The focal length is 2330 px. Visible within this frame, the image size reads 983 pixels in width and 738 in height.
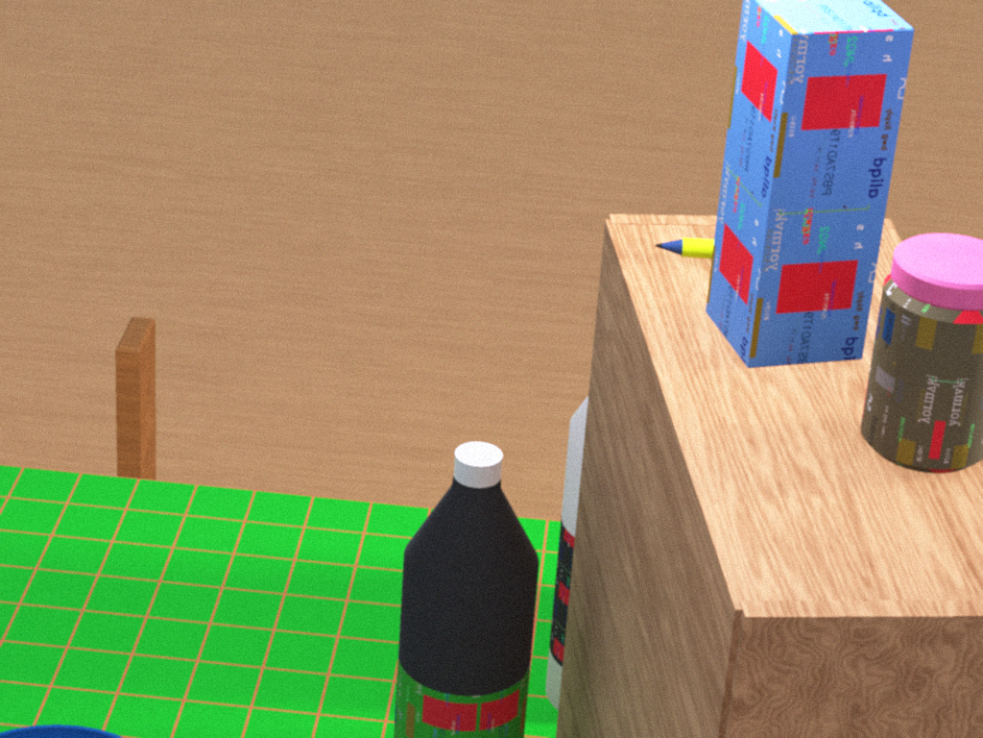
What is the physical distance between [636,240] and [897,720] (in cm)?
42.4

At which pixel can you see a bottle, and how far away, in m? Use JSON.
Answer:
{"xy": [467, 611], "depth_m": 1.475}

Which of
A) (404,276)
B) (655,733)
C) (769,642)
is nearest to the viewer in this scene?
(769,642)

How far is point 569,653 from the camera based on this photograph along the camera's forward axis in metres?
1.62

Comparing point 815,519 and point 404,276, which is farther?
point 404,276

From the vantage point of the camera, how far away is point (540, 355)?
13.244ft

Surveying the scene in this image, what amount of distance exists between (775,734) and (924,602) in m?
0.10

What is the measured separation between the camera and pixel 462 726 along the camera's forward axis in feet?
4.98

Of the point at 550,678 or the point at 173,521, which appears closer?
the point at 550,678

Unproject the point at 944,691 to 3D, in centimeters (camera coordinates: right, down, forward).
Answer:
(22.1, 15.7, 113.5)

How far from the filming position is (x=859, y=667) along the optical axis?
1.12 meters

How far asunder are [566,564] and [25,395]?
225.5cm

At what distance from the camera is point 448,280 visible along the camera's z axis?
4.27 meters

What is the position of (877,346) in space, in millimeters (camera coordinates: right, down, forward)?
(203, -12, 1223)

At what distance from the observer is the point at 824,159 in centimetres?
126.9

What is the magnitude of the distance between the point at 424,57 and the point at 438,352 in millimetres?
1408

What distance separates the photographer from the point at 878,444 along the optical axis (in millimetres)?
1235

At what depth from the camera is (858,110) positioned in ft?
4.13
